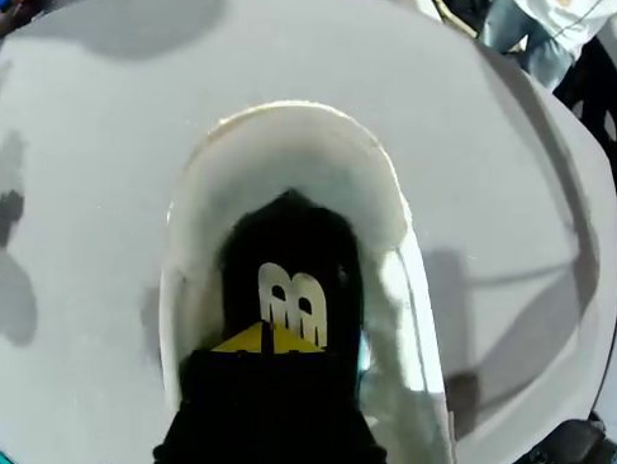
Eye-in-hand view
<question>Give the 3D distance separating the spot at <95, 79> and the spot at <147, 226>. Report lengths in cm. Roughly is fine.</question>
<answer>15 centimetres</answer>
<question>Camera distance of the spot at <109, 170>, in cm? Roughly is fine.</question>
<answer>14 centimetres</answer>
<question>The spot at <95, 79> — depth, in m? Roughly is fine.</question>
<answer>0.14 metres</answer>
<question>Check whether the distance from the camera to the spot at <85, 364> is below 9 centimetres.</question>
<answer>No</answer>
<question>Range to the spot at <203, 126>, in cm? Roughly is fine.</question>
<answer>15 centimetres</answer>
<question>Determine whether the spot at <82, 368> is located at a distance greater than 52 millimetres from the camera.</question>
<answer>Yes</answer>
